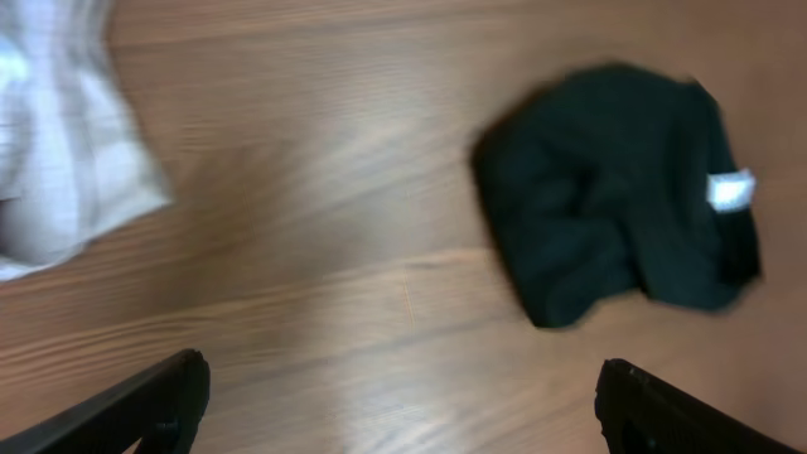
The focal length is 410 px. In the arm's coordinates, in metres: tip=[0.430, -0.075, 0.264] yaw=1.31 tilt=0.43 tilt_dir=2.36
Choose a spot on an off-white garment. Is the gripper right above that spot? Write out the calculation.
Off-white garment: at (57, 139)
Spot straight below the gripper: (334, 238)
Error right in the picture ≈ -0.193 m
Error up in the picture ≈ 0.077 m
Picture right, in the arm's axes = (cos(yaw), sin(yaw)) = (cos(1.31), sin(1.31)) = (0.258, 0.966)
Picture up, in the arm's axes = (-sin(yaw), cos(yaw)) = (-0.966, 0.258)
Move = error right × picture right + error up × picture up = -0.193 × (0.258, 0.966) + 0.077 × (-0.966, 0.258) = (-0.124, -0.167) m
New position = tip + move = (0.430, -0.075) + (-0.124, -0.167) = (0.306, -0.242) m
Length of the move = √((-0.124)² + (-0.167)²) = 0.208 m
Lined up (within 0.02 m)? 0.208 ≥ 0.02, so no
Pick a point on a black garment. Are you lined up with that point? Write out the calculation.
Black garment: at (619, 201)
Spot straight below the gripper: (334, 238)
Error right in the picture ≈ 0.226 m
Error up in the picture ≈ 0.036 m
Picture right, in the arm's axes = (cos(yaw), sin(yaw)) = (cos(1.31), sin(1.31)) = (0.258, 0.966)
Picture up, in the arm's axes = (-sin(yaw), cos(yaw)) = (-0.966, 0.258)
Move = error right × picture right + error up × picture up = 0.226 × (0.258, 0.966) + 0.036 × (-0.966, 0.258) = (0.024, 0.228) m
New position = tip + move = (0.430, -0.075) + (0.024, 0.228) = (0.454, 0.153) m
Length of the move = √(0.024² + 0.228²) = 0.229 m
Lined up (within 0.02 m)? 0.229 ≥ 0.02, so no
